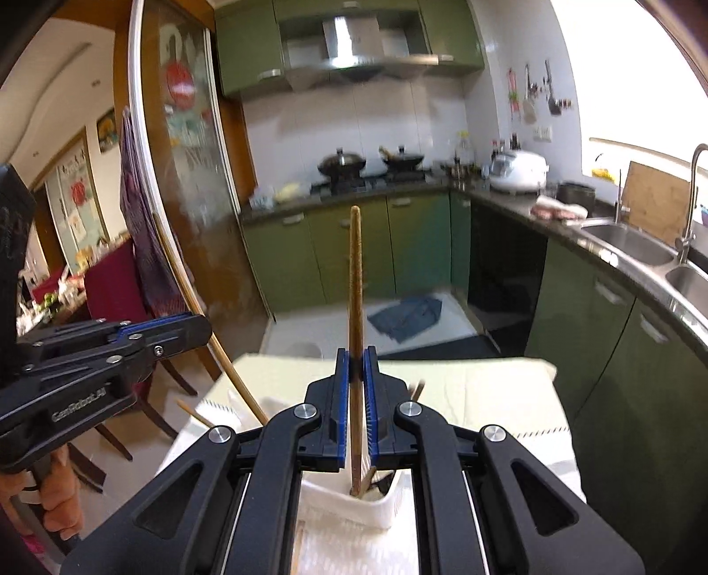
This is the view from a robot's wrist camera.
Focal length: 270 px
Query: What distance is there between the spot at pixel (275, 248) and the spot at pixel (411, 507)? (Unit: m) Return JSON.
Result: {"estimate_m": 1.58}
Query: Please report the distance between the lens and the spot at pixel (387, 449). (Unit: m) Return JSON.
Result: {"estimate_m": 0.07}
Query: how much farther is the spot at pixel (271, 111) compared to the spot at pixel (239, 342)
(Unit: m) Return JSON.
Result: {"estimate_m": 0.30}
